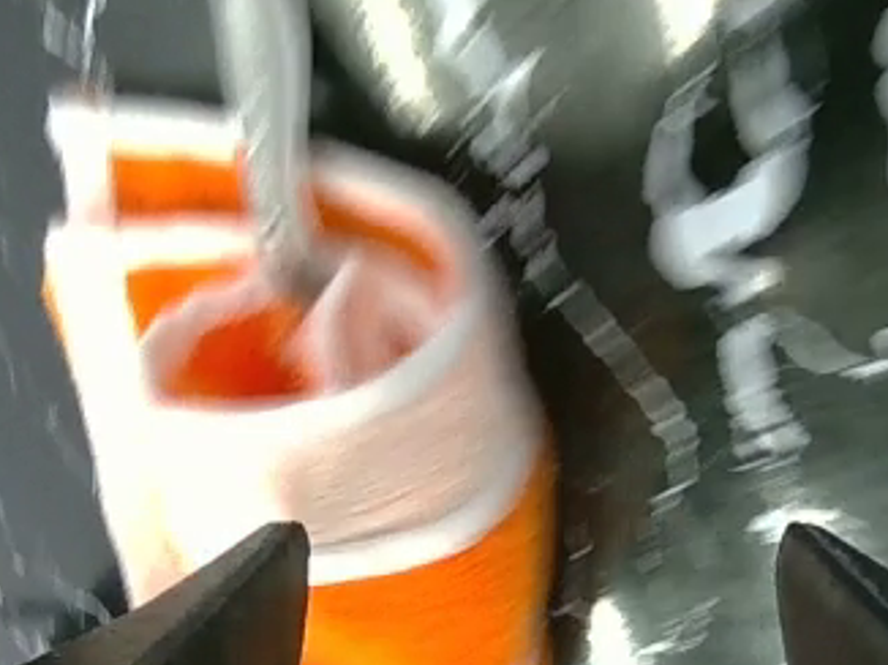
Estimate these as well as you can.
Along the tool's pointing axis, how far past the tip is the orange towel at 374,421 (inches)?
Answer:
Around 0.7 inches
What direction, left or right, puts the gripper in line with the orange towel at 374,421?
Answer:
Left
